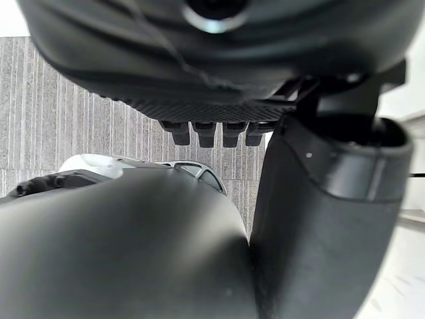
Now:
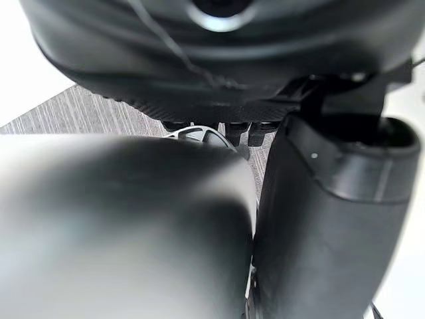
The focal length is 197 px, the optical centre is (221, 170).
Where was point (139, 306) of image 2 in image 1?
out of view
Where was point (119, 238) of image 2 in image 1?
out of view
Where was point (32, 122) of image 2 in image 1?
out of view
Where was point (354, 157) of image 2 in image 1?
on the gripper
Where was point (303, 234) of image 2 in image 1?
on the gripper
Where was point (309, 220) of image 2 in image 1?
on the gripper
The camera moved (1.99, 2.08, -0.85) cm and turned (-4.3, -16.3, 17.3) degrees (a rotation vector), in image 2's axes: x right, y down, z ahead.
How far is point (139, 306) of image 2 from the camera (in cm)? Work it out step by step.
Same point in image 1: out of view, so can't triangulate
Estimated depth ≈ 4.8 cm
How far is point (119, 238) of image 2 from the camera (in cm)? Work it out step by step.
Same point in image 1: out of view, so can't triangulate
Estimated depth ≈ 5.6 cm
